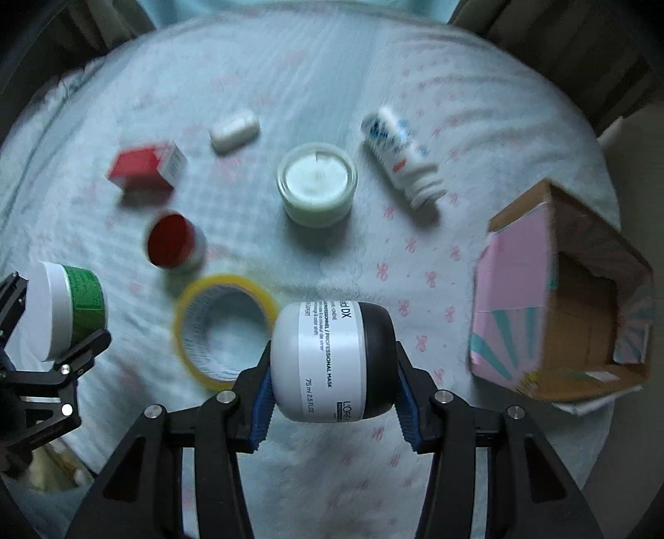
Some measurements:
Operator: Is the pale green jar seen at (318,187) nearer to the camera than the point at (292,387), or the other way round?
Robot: The point at (292,387)
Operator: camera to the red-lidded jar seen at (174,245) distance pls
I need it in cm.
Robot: 19.2 centimeters
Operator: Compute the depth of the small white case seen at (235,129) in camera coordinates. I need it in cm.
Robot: 22.9 centimeters
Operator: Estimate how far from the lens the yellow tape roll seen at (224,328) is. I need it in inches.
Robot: 8.5 inches
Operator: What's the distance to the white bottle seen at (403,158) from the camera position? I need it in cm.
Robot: 20.2 centimeters
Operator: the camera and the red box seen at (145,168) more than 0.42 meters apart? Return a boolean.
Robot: False
